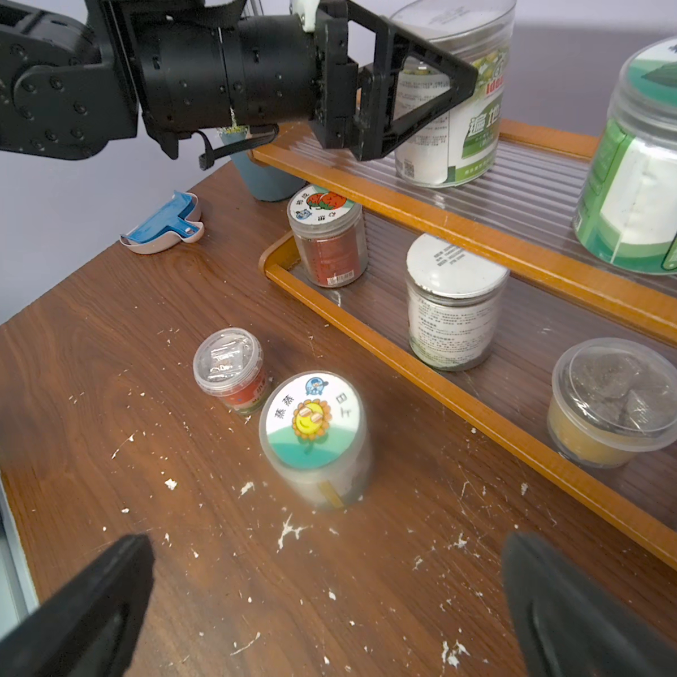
width of the sunflower lid seen at (311, 423) in scene: 7.7 centimeters
closer to viewer the red-filled jar seen at (326, 218) vs the sunflower lid seen at (311, 423): the sunflower lid
